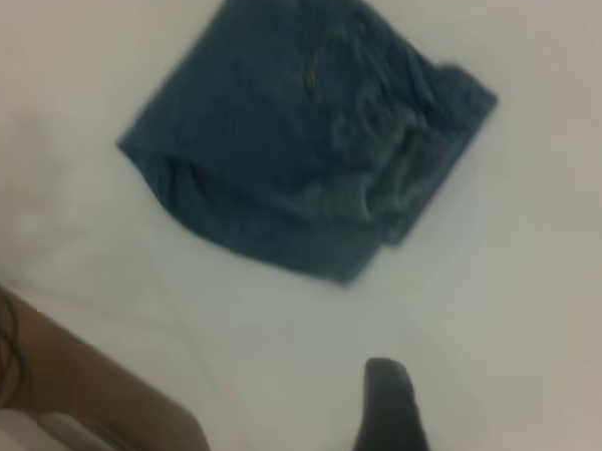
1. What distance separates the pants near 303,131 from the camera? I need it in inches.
23.0 in
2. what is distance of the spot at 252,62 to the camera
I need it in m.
0.606 m
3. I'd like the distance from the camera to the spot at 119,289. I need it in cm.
54.8 cm
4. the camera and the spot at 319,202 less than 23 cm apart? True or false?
False
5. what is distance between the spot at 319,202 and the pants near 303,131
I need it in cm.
7.3 cm
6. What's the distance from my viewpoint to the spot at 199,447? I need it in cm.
51.6 cm
